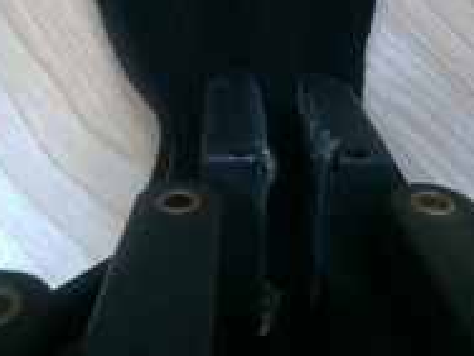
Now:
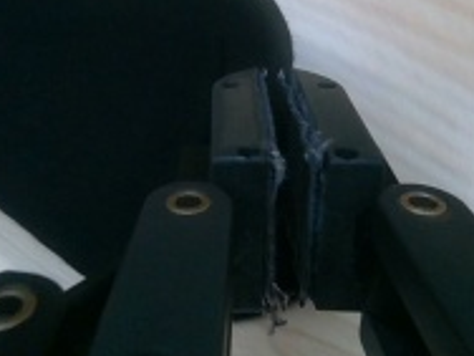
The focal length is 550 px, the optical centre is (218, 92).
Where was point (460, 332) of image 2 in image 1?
on the gripper
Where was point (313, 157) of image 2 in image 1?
on the gripper
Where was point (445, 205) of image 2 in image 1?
on the gripper
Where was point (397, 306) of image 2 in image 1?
on the gripper
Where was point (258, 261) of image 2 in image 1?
on the gripper
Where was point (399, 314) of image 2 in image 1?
on the gripper
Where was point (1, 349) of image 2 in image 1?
on the gripper
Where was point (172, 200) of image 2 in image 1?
on the gripper
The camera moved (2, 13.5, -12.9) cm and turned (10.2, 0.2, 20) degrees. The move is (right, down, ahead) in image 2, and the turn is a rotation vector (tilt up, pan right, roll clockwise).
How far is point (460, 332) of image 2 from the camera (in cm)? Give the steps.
Match in image 1: it moves with the camera, so can't triangulate
Depth by eye ≈ 5.0 cm
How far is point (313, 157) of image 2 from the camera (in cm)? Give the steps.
Match in image 1: it moves with the camera, so can't triangulate
Depth by eye ≈ 7.9 cm
